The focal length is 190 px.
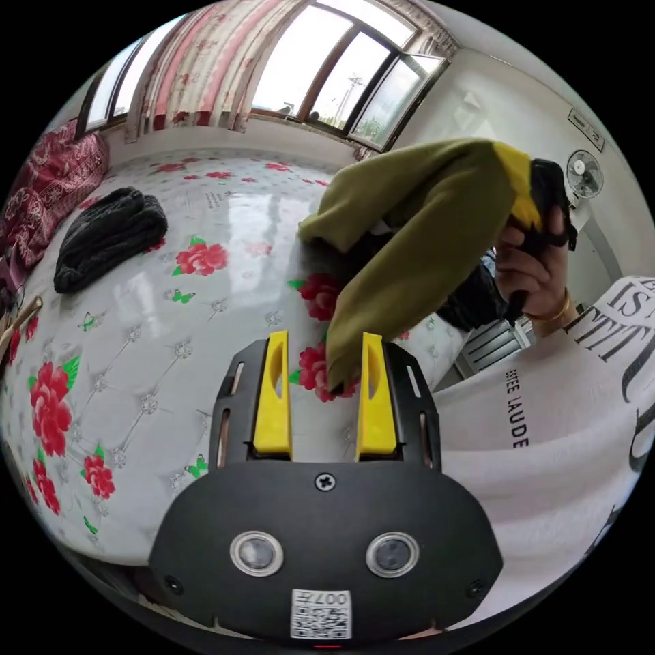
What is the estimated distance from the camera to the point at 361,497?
42mm

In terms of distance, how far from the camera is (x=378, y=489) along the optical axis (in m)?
0.043
